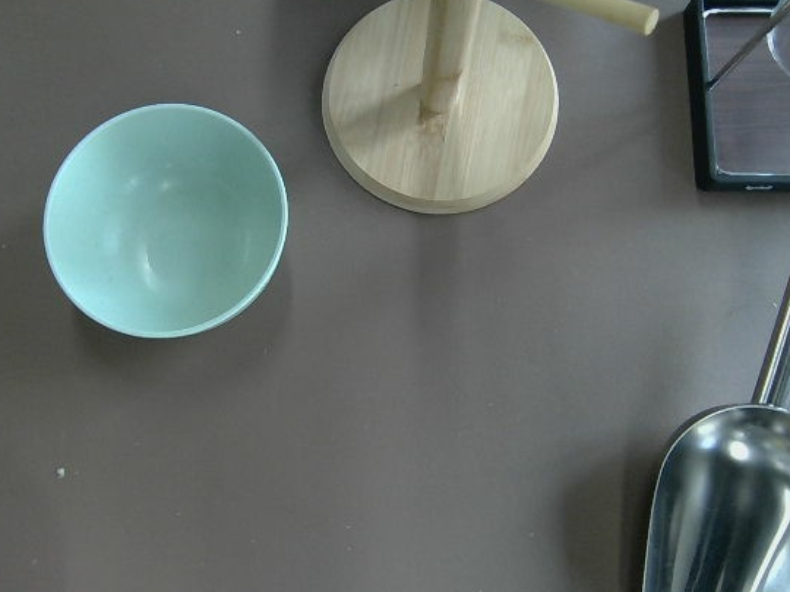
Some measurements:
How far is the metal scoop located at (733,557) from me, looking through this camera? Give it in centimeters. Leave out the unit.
36.2
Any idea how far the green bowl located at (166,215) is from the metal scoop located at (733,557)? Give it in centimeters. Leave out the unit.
37.8
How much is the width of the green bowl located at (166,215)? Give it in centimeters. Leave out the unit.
13.4
